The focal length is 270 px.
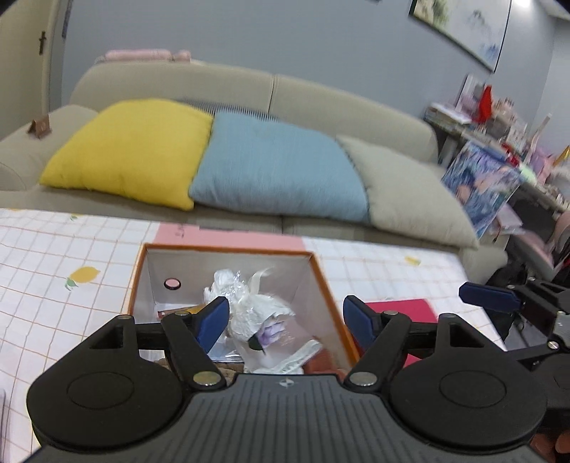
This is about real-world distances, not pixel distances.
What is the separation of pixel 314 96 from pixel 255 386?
1255 mm

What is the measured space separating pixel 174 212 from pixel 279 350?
1.267ft

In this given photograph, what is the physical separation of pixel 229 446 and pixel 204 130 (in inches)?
28.83

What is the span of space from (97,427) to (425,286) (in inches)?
23.89

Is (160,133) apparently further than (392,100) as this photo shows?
No

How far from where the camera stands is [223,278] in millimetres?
296

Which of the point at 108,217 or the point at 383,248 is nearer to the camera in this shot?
the point at 108,217

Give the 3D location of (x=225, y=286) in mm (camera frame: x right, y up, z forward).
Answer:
(-67, -54, 288)

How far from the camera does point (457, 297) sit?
525 millimetres

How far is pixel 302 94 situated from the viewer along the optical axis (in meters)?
1.08

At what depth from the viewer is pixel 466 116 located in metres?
1.21

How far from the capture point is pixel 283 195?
0.56 m

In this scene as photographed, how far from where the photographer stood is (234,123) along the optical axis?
0.69 metres

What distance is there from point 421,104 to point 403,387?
1722 millimetres

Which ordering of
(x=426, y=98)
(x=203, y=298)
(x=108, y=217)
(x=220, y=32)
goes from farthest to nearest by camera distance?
(x=426, y=98) → (x=220, y=32) → (x=108, y=217) → (x=203, y=298)

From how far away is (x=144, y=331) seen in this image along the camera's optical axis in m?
0.09

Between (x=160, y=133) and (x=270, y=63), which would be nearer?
(x=160, y=133)

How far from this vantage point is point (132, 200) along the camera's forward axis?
20.04 inches

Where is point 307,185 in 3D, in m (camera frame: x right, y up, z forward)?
(0.046, 0.115, 0.571)

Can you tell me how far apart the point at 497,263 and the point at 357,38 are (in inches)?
49.92

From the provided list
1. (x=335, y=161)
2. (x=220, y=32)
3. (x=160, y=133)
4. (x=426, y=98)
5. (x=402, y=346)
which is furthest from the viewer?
(x=426, y=98)

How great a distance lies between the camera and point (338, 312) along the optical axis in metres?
0.27

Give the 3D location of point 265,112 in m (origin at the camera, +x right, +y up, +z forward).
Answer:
(-0.091, 0.550, 1.064)
